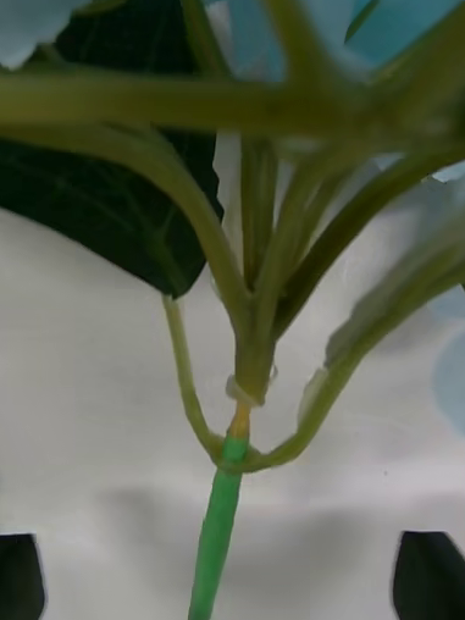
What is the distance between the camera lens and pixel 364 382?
0.365ft

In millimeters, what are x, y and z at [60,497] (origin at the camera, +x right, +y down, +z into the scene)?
(-47, 51, 127)

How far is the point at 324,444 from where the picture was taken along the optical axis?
0.384ft

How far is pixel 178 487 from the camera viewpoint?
4.87 inches

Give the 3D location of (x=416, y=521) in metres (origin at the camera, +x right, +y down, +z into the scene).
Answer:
(0.046, 0.053, 0.123)

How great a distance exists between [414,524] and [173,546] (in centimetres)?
6.3

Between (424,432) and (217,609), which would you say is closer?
(424,432)

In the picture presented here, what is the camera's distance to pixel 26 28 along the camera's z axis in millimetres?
91

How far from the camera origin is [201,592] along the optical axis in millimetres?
135

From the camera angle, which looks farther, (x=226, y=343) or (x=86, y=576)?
(x=86, y=576)

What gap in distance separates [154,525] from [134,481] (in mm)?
15

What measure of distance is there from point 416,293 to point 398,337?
0.034 ft

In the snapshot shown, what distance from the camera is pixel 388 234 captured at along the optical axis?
10.0 cm

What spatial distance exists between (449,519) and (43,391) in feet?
0.35

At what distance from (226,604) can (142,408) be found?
0.218ft

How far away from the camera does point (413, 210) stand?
98 millimetres

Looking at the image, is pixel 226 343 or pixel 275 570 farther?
pixel 275 570

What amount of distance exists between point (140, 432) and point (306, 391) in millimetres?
42

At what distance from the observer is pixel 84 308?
10.9 cm

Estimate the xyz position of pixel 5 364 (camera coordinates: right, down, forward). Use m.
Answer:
(-0.056, 0.013, 0.115)

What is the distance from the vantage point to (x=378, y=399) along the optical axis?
11.2 cm
